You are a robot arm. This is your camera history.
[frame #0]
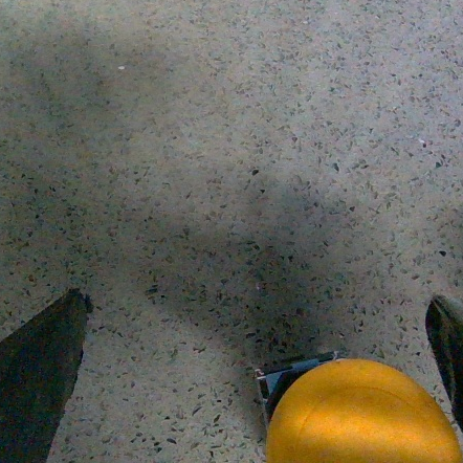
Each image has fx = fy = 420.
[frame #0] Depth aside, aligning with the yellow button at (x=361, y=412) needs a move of 1.9 cm to the right and 0.3 cm down.
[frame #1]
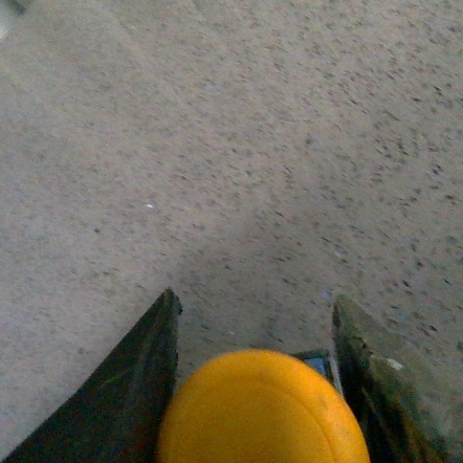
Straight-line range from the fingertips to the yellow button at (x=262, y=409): 3.6 cm.
